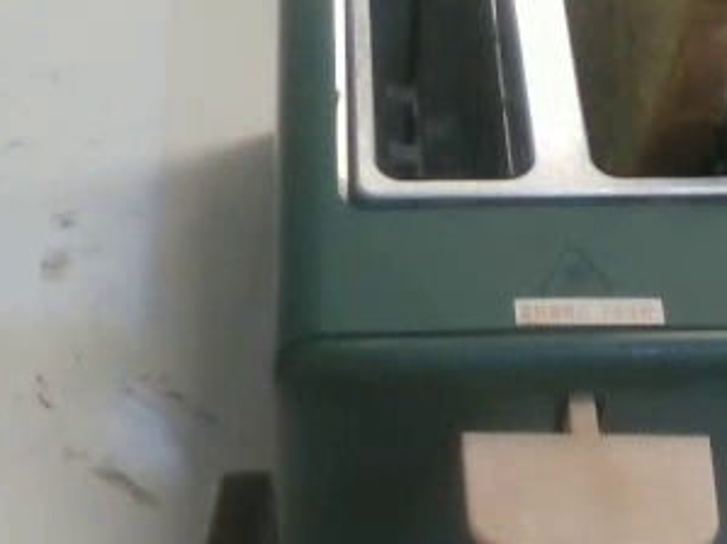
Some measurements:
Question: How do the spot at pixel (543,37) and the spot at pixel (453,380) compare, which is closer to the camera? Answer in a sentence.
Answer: The spot at pixel (453,380) is closest.

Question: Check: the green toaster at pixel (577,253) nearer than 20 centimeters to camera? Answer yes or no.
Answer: No

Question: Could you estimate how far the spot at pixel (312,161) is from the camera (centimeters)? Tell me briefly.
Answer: Depth: 32.8 centimeters.

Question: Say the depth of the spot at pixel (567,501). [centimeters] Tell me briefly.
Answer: Roughly 28.9 centimeters from the viewpoint.

